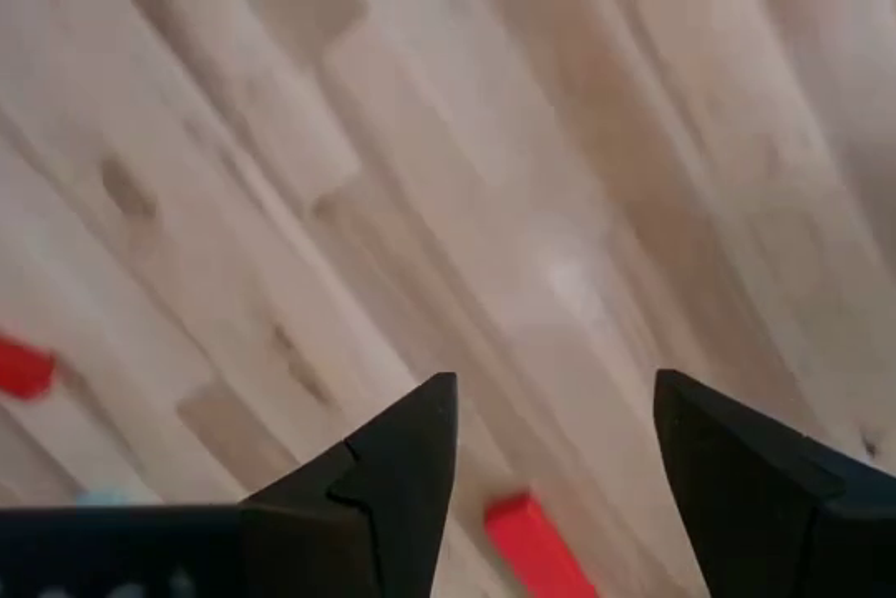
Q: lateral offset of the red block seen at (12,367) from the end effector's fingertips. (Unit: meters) Left: 0.284 metres
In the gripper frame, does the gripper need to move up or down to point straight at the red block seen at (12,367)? Down
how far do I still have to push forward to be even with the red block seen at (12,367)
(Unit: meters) 0.163 metres
